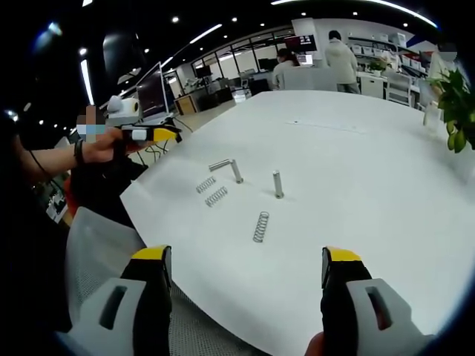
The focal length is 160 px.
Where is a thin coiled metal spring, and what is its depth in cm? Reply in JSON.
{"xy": [200, 188], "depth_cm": 37.6}
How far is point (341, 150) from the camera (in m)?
0.35
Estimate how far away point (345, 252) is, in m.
0.08
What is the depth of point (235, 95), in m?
4.96
